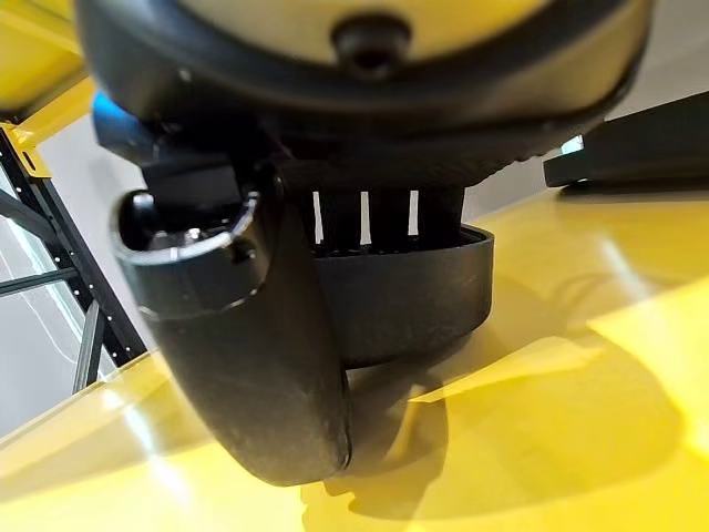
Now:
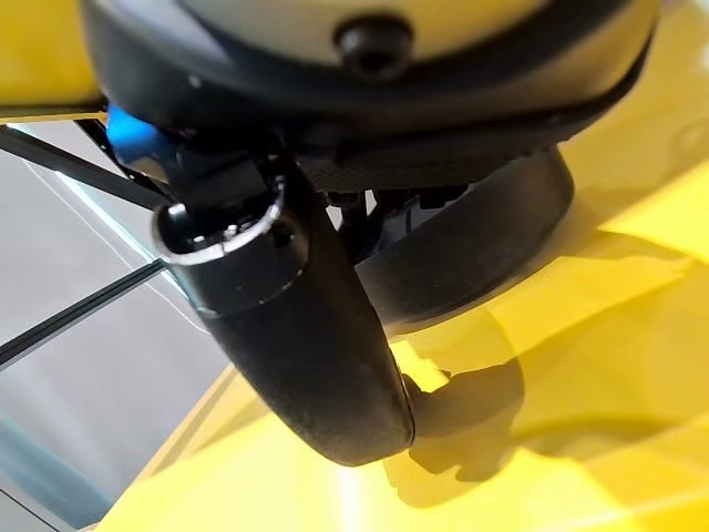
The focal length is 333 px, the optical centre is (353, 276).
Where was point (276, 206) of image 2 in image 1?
moved
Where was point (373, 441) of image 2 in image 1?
on the gripper
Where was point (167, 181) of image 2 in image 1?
on the gripper
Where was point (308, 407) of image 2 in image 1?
on the gripper
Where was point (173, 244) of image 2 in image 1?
on the gripper
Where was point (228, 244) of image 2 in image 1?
moved
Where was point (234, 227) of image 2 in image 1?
moved
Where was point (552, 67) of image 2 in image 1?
on the gripper
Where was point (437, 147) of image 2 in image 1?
on the gripper
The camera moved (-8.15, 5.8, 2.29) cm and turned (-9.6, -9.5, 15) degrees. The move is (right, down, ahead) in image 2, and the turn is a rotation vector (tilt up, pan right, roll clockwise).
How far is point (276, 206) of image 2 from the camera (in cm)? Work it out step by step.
Same point in image 1: it moved, so can't triangulate
Depth ≈ 5.4 cm
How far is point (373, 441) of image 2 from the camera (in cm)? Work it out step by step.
Same point in image 1: it moves with the camera, so can't triangulate
Depth ≈ 8.1 cm
